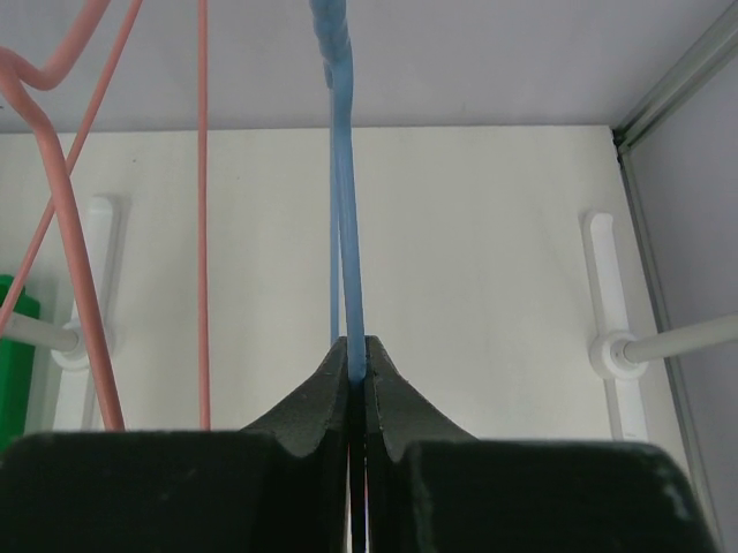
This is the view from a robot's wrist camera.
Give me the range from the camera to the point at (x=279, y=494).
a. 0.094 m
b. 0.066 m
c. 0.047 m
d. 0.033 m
d.
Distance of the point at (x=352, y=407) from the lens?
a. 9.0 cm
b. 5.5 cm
a.
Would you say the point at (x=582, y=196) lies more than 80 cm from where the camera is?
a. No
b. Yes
a.
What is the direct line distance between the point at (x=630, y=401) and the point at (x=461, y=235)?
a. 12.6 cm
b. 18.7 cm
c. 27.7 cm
c.
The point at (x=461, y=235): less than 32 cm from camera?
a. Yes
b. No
b.
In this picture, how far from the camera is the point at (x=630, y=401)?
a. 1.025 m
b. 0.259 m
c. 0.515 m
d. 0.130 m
c.
